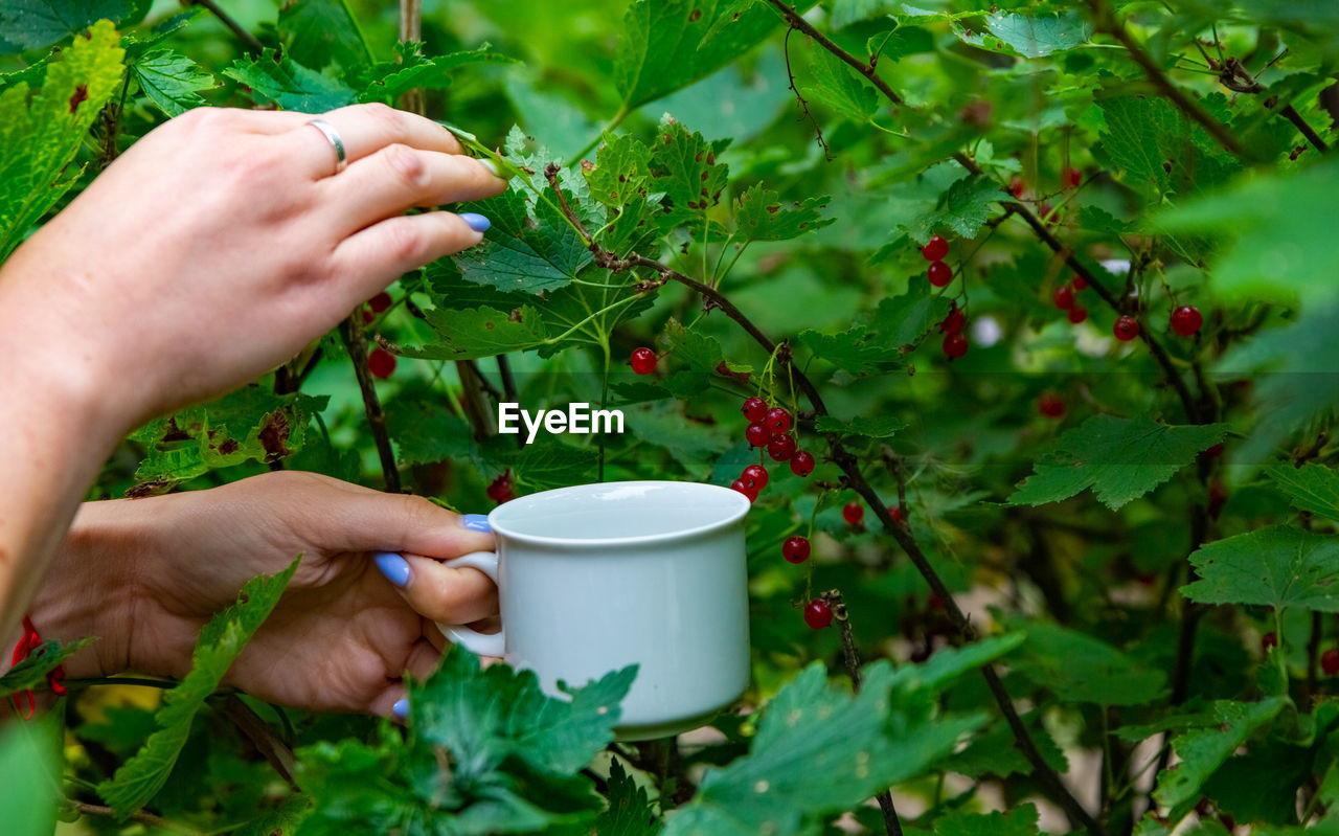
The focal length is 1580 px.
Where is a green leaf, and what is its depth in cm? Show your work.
Location: (195, 692)
Opposite edges: (117, 815), (299, 555)
Span in the image = sqrt((299 - 117)^2 + (815 - 555)^2) = 317 px
Actual span: about 9.2 cm
Depth = focal length * actual span / span in the image = 1580 * 9.2 / 317 = 45.9 cm
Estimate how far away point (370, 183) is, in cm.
47.0
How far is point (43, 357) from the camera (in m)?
0.426
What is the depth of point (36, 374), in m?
0.424
